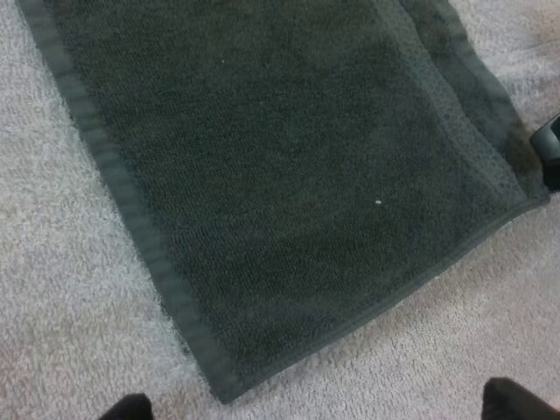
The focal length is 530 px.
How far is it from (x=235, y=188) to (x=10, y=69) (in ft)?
0.377

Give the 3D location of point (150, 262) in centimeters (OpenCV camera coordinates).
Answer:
(-6.5, 2.0, 24.5)

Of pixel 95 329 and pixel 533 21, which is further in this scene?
pixel 533 21

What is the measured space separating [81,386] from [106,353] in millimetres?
16

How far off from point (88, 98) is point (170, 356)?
0.126 meters

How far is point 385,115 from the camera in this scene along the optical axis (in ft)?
1.061

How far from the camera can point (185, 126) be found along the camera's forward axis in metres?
0.269

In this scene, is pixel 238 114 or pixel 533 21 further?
pixel 533 21

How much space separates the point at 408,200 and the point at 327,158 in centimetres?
5.6

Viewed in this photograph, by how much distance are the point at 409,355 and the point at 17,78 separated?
0.237m

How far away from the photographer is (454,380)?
299 mm

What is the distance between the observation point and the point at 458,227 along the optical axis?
0.325 m

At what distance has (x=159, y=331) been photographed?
0.789ft

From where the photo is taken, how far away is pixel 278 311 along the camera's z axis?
0.264 metres

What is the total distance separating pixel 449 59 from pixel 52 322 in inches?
11.22

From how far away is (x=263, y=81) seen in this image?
11.60 inches

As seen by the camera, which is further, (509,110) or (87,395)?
(509,110)

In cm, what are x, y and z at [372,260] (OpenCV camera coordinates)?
(4.4, 2.3, 29.5)

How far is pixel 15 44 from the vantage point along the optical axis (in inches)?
9.67

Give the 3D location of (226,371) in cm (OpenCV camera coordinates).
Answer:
(-3.0, 7.0, 24.7)

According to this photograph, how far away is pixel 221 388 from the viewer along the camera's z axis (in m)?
0.245
